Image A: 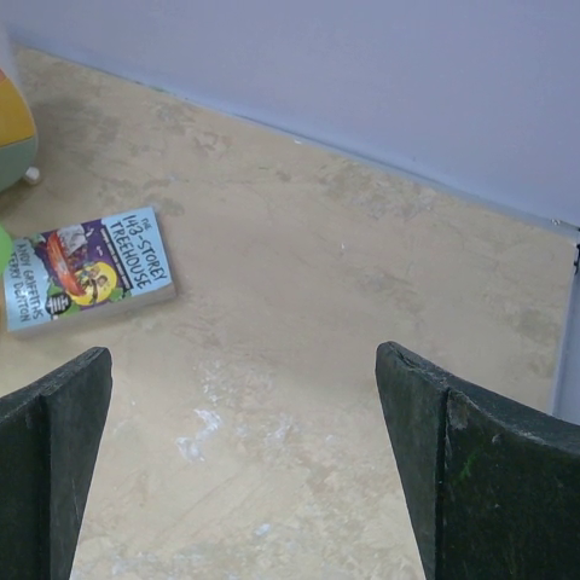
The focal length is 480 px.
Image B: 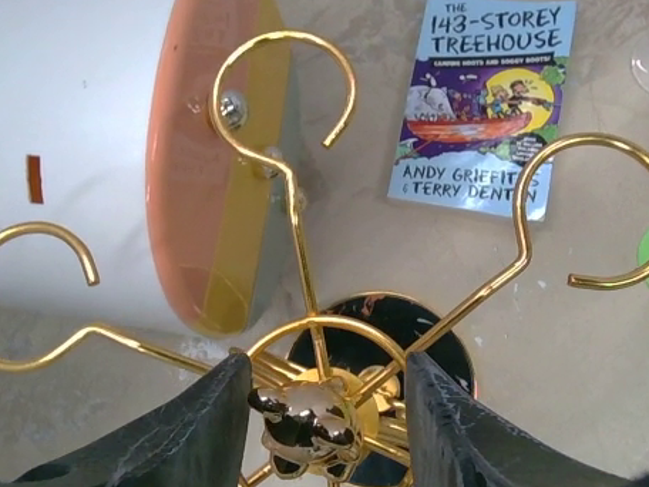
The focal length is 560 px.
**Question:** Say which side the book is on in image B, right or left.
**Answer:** right

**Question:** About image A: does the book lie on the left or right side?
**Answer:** left

